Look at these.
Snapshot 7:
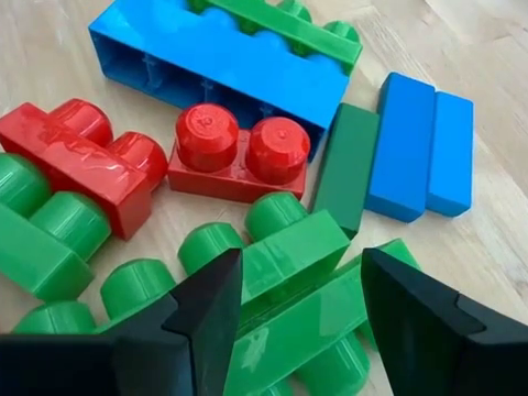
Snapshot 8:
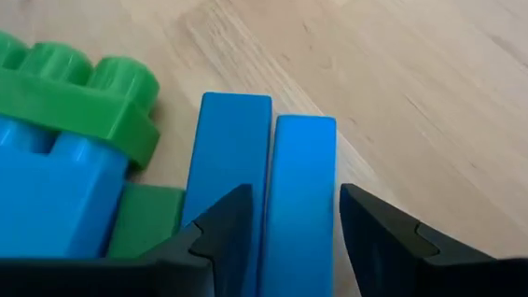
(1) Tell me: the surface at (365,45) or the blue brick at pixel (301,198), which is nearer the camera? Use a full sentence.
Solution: Of the surface at (365,45) and the blue brick at pixel (301,198), the lower depth value goes to the blue brick at pixel (301,198).
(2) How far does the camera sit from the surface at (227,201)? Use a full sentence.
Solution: Seen from the camera, the surface at (227,201) lies at a depth of 0.090m.
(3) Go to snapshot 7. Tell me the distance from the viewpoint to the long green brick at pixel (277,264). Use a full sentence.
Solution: The estimated depth of the long green brick at pixel (277,264) from the camera is 0.135m.
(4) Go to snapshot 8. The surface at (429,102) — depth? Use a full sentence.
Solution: From the look of it, the surface at (429,102) is 0.136m from the camera.
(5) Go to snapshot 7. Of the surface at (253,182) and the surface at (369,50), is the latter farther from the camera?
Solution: Yes.
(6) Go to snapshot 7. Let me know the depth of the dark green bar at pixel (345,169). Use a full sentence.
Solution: From the look of it, the dark green bar at pixel (345,169) is 0.178m from the camera.
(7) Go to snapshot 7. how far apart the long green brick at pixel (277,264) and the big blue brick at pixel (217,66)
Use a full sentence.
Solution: The straight-line distance between the long green brick at pixel (277,264) and the big blue brick at pixel (217,66) is 0.101m.
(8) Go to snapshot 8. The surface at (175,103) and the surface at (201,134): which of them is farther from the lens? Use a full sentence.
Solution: Of the surface at (175,103) and the surface at (201,134), the more remote from the camera is the surface at (175,103).
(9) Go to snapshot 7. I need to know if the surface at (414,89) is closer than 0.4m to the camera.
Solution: Yes.
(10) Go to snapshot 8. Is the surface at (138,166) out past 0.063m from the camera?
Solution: Yes.
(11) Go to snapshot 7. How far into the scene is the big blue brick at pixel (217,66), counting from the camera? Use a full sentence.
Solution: The distance between the lens and the big blue brick at pixel (217,66) is 0.174m.
